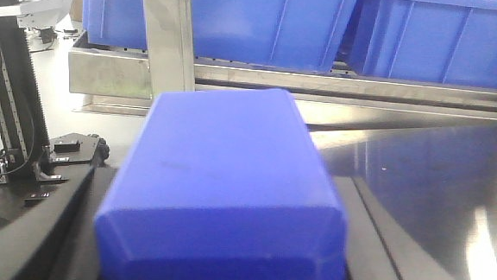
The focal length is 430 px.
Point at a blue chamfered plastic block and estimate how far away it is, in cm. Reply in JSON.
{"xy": [219, 220], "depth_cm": 6.9}
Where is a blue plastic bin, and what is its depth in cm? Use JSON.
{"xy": [417, 35], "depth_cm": 69.2}
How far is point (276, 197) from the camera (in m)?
0.07
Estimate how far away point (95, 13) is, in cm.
63.8
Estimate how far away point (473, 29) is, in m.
0.70
